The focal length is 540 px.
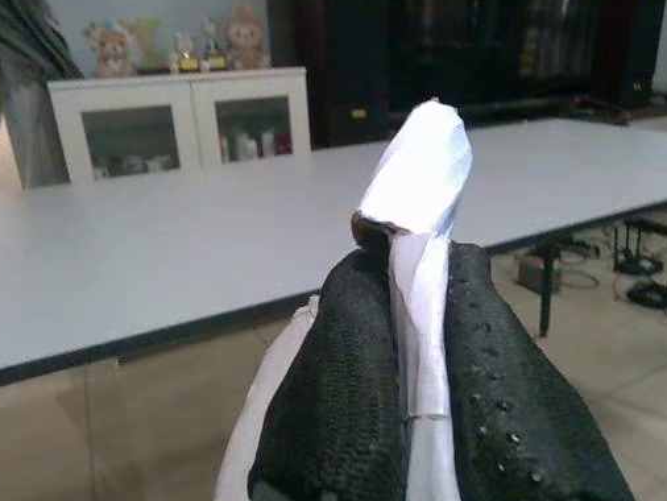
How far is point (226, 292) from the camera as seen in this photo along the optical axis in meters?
0.561

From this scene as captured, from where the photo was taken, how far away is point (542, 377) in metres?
0.059

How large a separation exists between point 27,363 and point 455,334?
487mm

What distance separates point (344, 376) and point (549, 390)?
23mm

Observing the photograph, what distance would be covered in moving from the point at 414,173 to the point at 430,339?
0.028m

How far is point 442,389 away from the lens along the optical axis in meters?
0.063

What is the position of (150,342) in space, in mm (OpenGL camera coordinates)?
(-166, -83, -500)

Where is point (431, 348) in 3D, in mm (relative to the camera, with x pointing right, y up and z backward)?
(12, -12, -67)

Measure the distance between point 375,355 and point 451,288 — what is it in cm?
1.5

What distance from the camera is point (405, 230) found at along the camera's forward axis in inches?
3.05

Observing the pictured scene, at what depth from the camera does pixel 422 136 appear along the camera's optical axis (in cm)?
8.9

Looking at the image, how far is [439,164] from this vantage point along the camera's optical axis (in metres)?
0.085

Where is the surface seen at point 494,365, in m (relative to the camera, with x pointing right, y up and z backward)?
(0.018, -0.013, -0.061)

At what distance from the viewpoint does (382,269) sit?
81mm

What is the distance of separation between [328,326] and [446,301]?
0.052 ft

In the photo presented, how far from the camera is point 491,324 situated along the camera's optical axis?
0.214 ft

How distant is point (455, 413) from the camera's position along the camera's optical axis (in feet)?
0.200

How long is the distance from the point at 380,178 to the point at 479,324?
0.032m
